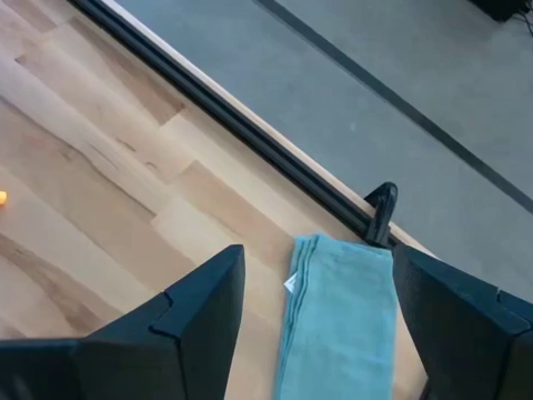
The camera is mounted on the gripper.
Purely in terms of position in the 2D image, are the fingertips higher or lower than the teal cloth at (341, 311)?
higher
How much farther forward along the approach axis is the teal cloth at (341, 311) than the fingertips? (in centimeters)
21.3 cm
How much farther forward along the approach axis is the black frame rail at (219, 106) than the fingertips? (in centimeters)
33.4 cm
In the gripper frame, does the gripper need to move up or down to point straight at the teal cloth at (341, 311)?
down
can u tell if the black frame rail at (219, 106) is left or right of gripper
left
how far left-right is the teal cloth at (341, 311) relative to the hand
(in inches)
1.4 in right
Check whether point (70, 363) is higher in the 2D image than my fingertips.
no
